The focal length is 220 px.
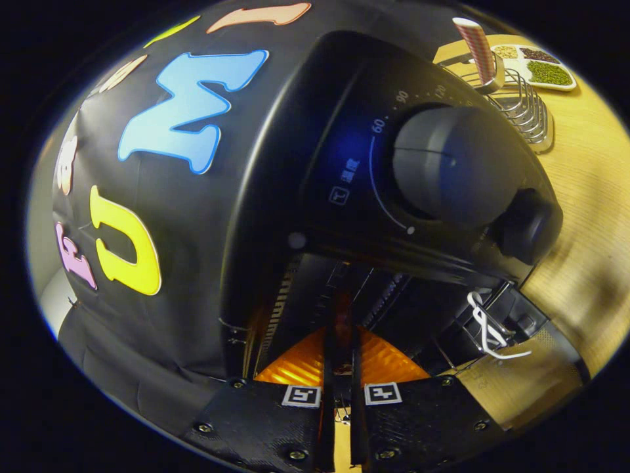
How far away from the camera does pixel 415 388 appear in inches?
2.15

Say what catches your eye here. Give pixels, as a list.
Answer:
- striped cup [477,43]
- wire rack [523,98]
- oven [283,164]
- large dial [447,164]
- lowered door [526,371]
- smaller knob [526,226]

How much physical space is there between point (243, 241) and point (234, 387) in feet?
0.23

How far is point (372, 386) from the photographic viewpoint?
0.06 m

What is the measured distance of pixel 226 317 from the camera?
67 millimetres

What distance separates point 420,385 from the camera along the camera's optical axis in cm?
5.6

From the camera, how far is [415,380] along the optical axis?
6.4 cm

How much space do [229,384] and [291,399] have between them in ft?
0.09

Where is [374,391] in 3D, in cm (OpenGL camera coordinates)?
(2.1, -6.8, -5.8)

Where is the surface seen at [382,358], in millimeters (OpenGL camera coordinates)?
(32, -69, -84)

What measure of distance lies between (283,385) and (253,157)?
9.1 centimetres

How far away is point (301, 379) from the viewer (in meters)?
0.07

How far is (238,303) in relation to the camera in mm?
64

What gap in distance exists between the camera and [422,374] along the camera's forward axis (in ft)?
0.22

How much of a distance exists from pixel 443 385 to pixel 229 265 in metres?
0.10
